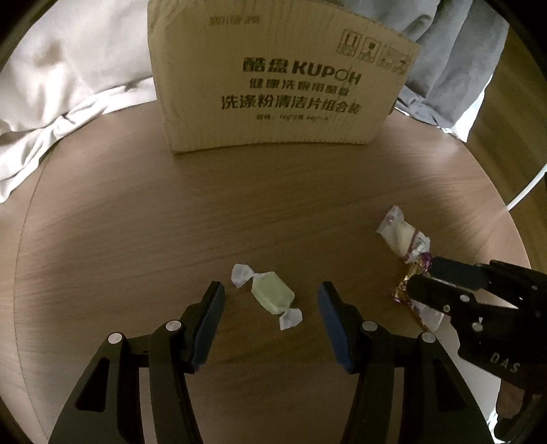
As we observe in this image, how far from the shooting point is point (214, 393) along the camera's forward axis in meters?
0.09

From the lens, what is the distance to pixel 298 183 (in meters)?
0.18

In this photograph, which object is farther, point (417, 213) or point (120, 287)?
point (417, 213)

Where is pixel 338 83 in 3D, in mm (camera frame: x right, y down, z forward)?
(58, -126, 141)

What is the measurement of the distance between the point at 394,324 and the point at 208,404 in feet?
0.46

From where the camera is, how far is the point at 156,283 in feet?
0.40

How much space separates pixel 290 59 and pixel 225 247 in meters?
0.15

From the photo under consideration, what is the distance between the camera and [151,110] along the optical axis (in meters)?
0.22

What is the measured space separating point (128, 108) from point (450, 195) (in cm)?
49.8

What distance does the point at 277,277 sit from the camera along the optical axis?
0.13 metres

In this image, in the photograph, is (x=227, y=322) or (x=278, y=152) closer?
(x=227, y=322)

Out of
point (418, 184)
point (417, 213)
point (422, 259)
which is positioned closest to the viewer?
point (422, 259)

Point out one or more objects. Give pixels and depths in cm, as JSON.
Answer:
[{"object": "cardboard box", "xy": [273, 89], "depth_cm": 14.0}, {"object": "round wooden table", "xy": [136, 212], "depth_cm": 14.4}, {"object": "pale green wrapped candy", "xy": [271, 295], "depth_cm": 12.2}]

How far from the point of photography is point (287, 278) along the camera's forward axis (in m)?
0.14

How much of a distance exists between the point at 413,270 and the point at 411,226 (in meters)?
0.04

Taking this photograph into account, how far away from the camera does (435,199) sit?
20.6 centimetres

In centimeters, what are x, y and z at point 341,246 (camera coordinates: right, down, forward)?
(5.4, 1.2, 15.4)

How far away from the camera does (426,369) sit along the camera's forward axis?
0.150 feet
